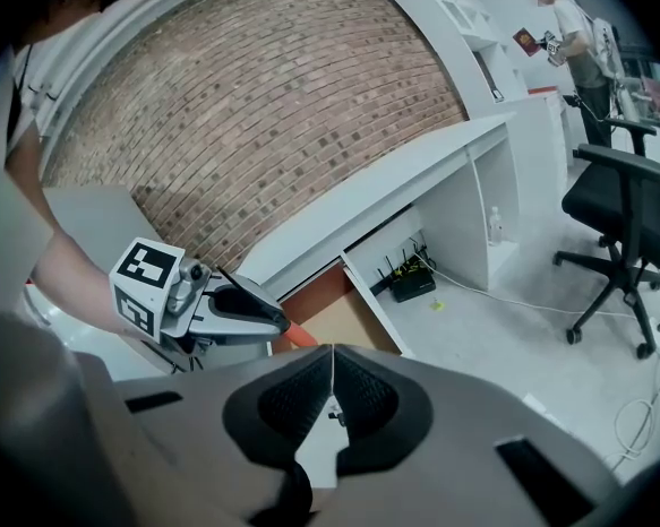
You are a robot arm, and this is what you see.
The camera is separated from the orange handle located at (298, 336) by 21 centimetres.
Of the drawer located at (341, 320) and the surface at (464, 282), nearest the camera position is the drawer located at (341, 320).
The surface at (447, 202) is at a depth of 64 centimetres.
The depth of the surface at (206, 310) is 16 centimetres.
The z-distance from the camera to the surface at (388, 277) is 112 centimetres.
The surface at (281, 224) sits 89 centimetres from the camera.
